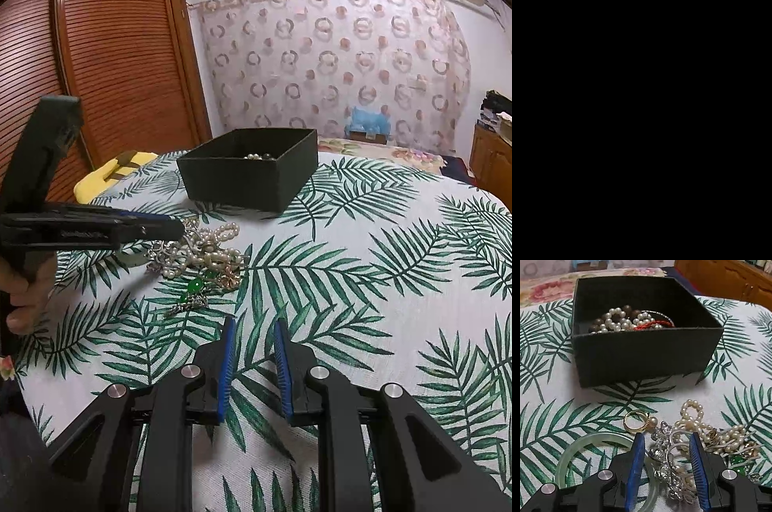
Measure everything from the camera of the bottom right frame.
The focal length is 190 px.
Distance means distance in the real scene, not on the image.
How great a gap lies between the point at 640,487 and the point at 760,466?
0.103 m

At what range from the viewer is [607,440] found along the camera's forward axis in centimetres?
13.9

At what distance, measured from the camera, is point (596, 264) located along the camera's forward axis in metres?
1.518

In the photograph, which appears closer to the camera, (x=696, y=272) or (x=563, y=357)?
(x=563, y=357)

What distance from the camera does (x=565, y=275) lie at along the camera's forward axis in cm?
105.9

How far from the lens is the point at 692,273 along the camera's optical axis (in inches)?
68.19

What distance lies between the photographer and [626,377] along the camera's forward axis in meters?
0.171

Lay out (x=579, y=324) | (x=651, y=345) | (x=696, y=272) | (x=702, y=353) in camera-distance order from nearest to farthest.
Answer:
(x=651, y=345) → (x=702, y=353) → (x=579, y=324) → (x=696, y=272)

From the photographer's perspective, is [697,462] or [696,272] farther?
[696,272]

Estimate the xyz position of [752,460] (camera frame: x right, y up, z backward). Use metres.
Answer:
(0.089, -0.064, -0.137)

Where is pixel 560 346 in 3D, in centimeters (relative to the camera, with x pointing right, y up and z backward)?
(-9.8, 4.5, -20.0)

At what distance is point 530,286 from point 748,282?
1.541 metres

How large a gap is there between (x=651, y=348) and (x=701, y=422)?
74mm

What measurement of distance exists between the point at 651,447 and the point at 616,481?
0.204 ft

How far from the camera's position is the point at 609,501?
0.066m

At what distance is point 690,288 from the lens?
1.099 metres

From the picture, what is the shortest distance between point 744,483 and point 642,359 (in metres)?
0.121

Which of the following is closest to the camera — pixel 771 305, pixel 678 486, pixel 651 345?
pixel 678 486

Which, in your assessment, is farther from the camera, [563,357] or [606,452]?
[563,357]

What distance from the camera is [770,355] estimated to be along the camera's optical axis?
9.60 inches

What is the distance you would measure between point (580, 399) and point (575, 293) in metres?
0.103

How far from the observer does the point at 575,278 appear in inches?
40.19

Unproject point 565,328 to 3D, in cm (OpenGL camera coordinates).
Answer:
(-10.3, 7.2, -22.1)
